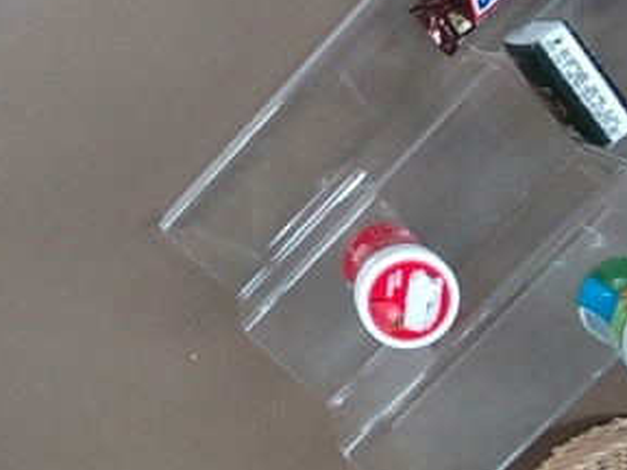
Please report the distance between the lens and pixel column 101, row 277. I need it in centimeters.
About 61.4 centimeters
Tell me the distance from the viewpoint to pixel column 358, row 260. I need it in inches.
About 17.2 inches
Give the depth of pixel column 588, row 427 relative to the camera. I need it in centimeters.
About 65.2 centimeters
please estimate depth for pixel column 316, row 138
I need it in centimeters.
About 59.5 centimeters
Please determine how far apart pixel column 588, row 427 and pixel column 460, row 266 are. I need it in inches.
About 6.2 inches
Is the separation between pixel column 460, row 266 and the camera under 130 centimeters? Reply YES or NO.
YES
